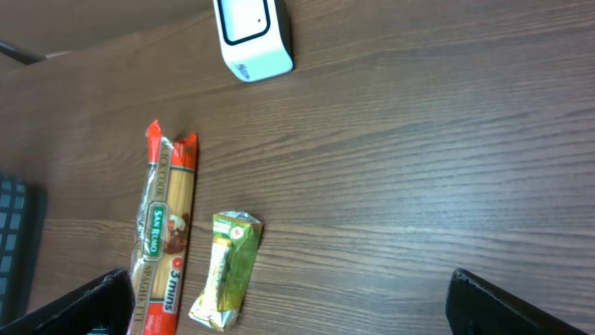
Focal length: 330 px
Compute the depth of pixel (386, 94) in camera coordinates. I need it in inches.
~16 inches.
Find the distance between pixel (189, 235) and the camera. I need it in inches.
~19 inches.
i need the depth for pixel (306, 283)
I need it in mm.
~387 millimetres.
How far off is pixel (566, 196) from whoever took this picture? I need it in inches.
~12 inches.
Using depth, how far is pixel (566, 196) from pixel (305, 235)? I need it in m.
~0.27 metres.
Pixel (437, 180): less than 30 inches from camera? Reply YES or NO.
YES.
